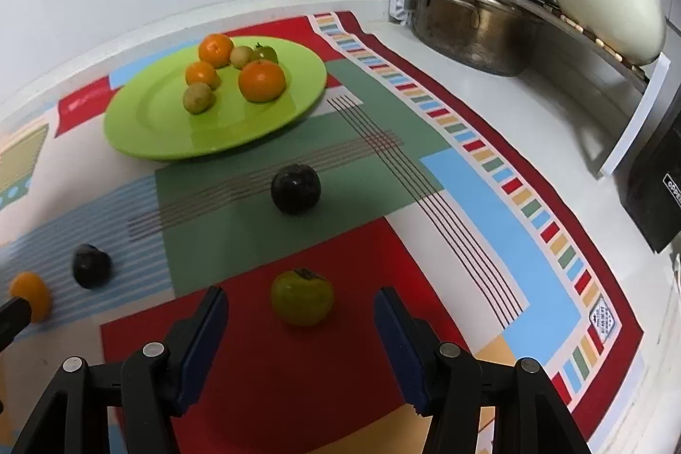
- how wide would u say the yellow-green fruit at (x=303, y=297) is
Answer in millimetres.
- It's about 29 mm across.
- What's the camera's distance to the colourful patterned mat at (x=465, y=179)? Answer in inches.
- 7.7 in from the camera.
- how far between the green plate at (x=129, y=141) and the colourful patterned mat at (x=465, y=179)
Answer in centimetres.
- Around 26.5 cm, point to point.
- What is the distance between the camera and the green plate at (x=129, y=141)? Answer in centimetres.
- Roughly 20.8 cm.
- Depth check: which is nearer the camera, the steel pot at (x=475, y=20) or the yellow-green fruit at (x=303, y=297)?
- The yellow-green fruit sits closer.
